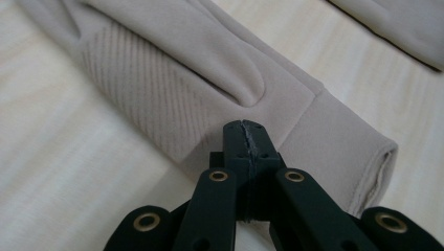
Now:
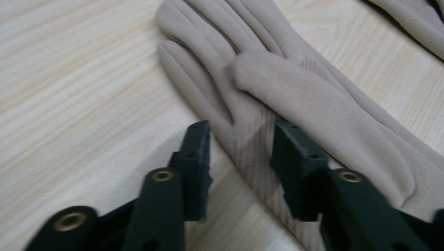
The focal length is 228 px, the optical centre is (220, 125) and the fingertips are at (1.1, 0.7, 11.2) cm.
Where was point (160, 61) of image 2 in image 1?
[17, 1]
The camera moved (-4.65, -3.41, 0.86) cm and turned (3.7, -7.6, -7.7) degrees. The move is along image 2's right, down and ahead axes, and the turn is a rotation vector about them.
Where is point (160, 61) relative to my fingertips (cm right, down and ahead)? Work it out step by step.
Match in image 1: (17, 1)
Lens distortion: small
With the camera's turn undone = (17, 1) rotated by (-3.7, 7.6, 7.7) degrees = (86, 9)
Shift in x = 86 - 160 = -74 px
Pixels from centre = 86 - 220 = -134 px
Depth = (focal length · move right - pixels from centre · move ahead) / shift = (228 · (-4.65) - (-134) · 0.86) / (-74) = (-1060.2 - (-115.24)) / (-74) = -944.96 / (-74) = 12.8 cm
Right of the camera = (x - centre x) · depth / focal length = (160 - 220) · 12.8 / 228 = -3.4 cm
Down from the camera = (y - centre y) · depth / focal length = (61 - 125) · 12.8 / 228 = -3.6 cm
From the fingertips = (right, down, depth) - fingertips = (-3.4, -3.6, 12.8) - (1.1, 0.7, 11.2) = (-4.5, -4.3, 1.6) cm
Between the fingers? no
